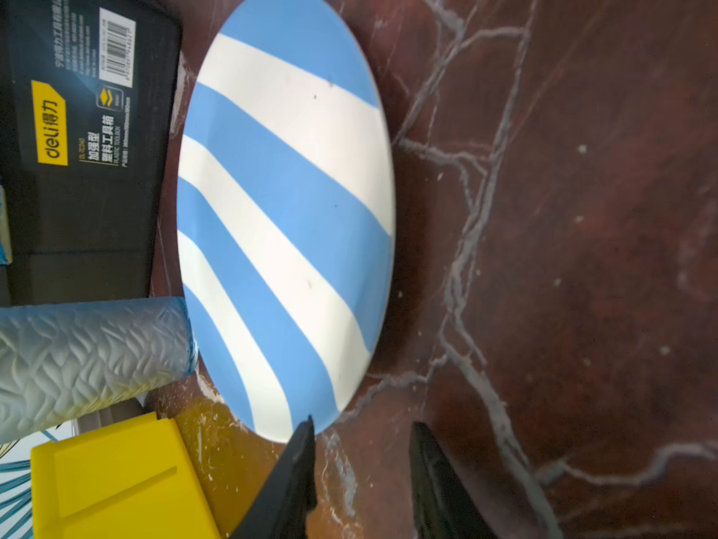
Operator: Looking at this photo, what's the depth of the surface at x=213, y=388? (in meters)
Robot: That's 0.232 meters.
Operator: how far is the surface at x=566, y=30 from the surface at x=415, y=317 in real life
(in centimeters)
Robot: Around 8.0 centimeters, point to point.
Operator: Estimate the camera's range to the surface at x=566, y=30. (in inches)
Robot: About 2.7 inches.
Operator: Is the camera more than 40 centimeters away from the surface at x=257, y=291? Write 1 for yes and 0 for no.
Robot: 0
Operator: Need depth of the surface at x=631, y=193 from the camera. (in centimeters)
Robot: Somewhere near 6.3 centimeters.
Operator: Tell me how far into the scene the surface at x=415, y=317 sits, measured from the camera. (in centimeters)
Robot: It's about 10.3 centimeters away.
